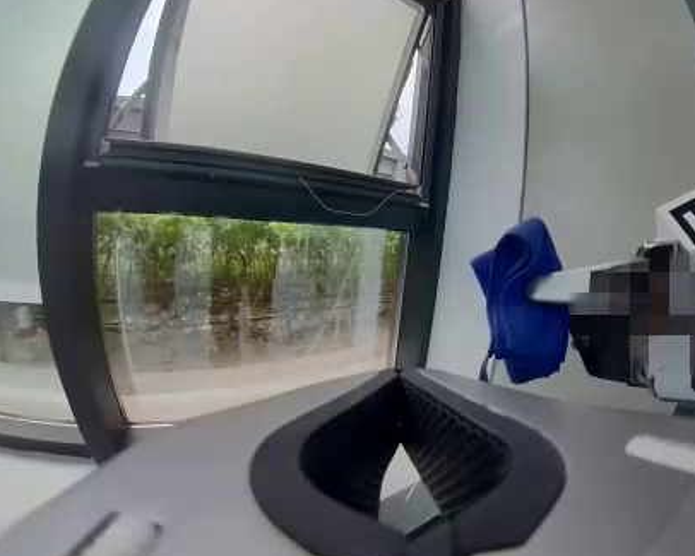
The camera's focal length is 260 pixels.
Question: Camera-wise, the cloth at (524, 300) or the surface at (370, 317), which is closer?
Answer: The cloth at (524, 300)

Question: Depth to the surface at (548, 284), please. I need it in inches. Roughly is fine.
Answer: Approximately 7 inches

Question: For this image, is the surface at (356, 358) less than 24 inches away from the camera? (Y/N)
Answer: N

Question: Need depth of the surface at (560, 214) from the camera. I need it in inches. Roughly is fine.
Answer: Approximately 16 inches

Question: What's the distance between the surface at (370, 317) and the cloth at (524, 300), in inches? Roughly is fine.
Answer: Approximately 34 inches

Question: the surface at (534, 41) further than 7 inches from cam
(Y/N)
Answer: Y

Question: depth from camera for the surface at (339, 211)
I need it in inches. Roughly is fine.
Answer: Approximately 25 inches

